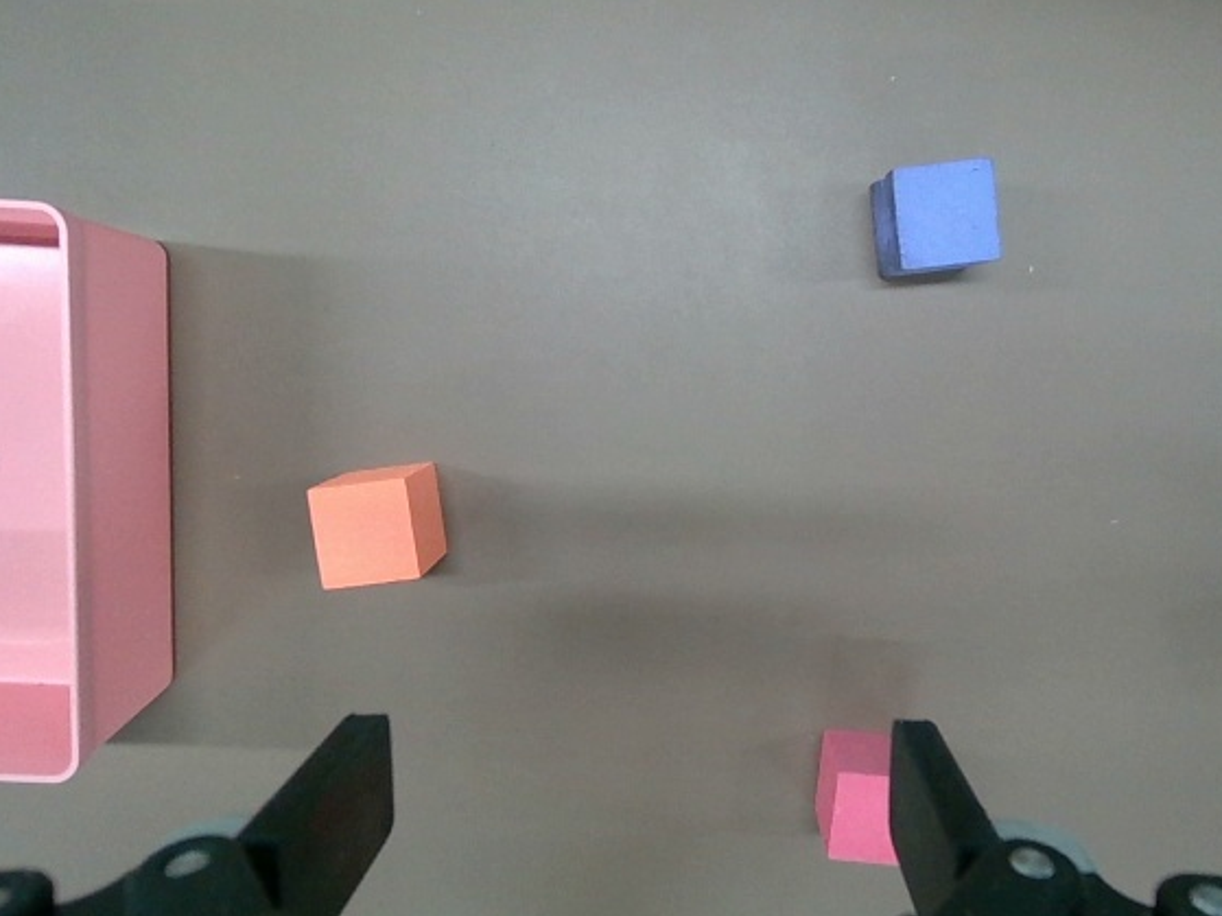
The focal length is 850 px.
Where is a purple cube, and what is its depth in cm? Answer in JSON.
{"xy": [938, 219], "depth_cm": 48.3}
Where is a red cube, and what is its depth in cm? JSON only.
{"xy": [860, 799], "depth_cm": 52.1}
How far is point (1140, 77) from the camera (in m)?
0.534
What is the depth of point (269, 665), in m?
0.571
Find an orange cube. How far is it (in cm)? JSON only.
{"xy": [381, 527], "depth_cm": 49.9}
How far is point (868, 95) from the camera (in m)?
0.534
